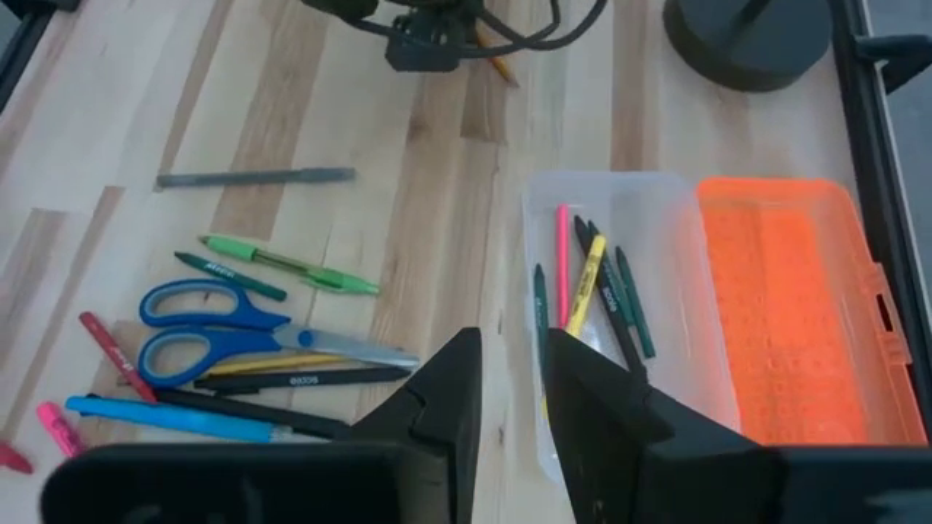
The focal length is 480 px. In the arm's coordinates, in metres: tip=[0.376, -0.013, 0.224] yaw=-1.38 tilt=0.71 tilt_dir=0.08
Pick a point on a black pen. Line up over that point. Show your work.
Black pen: at (609, 291)
Spot straight below the gripper: (449, 406)
Offset right in the picture ≈ 0.119 m
Offset up in the picture ≈ 0.082 m
Picture right, in the arm's axes = (cos(yaw), sin(yaw)) = (cos(-1.38), sin(-1.38)) = (0.190, -0.982)
Picture up, in the arm's axes = (-sin(yaw), cos(yaw)) = (0.982, 0.190)
Move = offset right × picture right + offset up × picture up = 0.119 × (0.190, -0.982) + 0.082 × (0.982, 0.190) = (0.103, -0.101) m
New position = tip + move = (0.376, -0.013) + (0.103, -0.101) = (0.479, -0.114) m
Length of the move = √(0.103² + (-0.101)²) = 0.144 m
Lined up before the move (within 0.02 m)? 0.144 ≥ 0.02, so no
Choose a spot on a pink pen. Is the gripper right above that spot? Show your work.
Pink pen: at (66, 437)
Spot straight below the gripper: (449, 406)
Offset right in the picture ≈ -0.244 m
Offset up in the picture ≈ -0.021 m
Picture right, in the arm's axes = (cos(yaw), sin(yaw)) = (cos(-1.38), sin(-1.38)) = (0.190, -0.982)
Picture up, in the arm's axes = (-sin(yaw), cos(yaw)) = (0.982, 0.190)
Move = offset right × picture right + offset up × picture up = -0.244 × (0.190, -0.982) + (-0.021) × (0.982, 0.190) = (-0.067, 0.236) m
New position = tip + move = (0.376, -0.013) + (-0.067, 0.236) = (0.309, 0.223) m
Length of the move = √((-0.067)² + 0.236²) = 0.245 m
Lined up (within 0.02 m)? 0.245 ≥ 0.02, so no
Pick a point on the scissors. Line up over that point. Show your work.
Scissors: at (264, 332)
Spot straight below the gripper: (449, 406)
Offset right in the picture ≈ -0.130 m
Offset up in the picture ≈ 0.048 m
Picture right, in the arm's axes = (cos(yaw), sin(yaw)) = (cos(-1.38), sin(-1.38)) = (0.190, -0.982)
Picture up, in the arm's axes = (-sin(yaw), cos(yaw)) = (0.982, 0.190)
Move = offset right × picture right + offset up × picture up = -0.130 × (0.190, -0.982) + 0.048 × (0.982, 0.190) = (0.022, 0.137) m
New position = tip + move = (0.376, -0.013) + (0.022, 0.137) = (0.398, 0.124) m
Length of the move = √(0.022² + 0.137²) = 0.139 m
Lined up before the move (within 0.02 m)? 0.139 ≥ 0.02, so no
